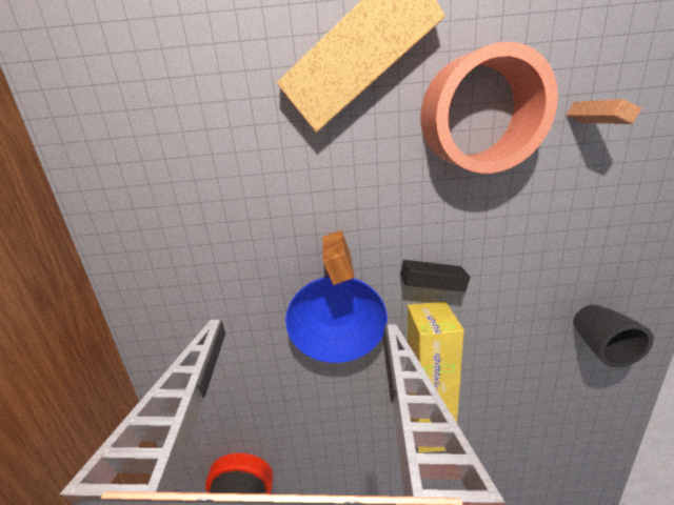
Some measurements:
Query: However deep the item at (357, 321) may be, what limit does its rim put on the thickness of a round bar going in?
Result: 10.2 cm
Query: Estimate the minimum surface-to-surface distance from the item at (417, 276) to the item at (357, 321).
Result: 2.8 cm
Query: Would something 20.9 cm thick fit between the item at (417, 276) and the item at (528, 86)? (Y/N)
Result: N
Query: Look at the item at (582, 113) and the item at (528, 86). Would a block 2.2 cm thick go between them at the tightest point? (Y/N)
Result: Y
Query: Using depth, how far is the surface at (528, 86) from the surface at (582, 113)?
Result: 5.9 cm
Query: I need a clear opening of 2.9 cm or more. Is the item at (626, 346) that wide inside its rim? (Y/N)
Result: Y
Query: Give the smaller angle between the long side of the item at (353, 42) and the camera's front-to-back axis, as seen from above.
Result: 55°
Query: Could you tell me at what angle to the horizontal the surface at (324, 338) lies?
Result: 43°
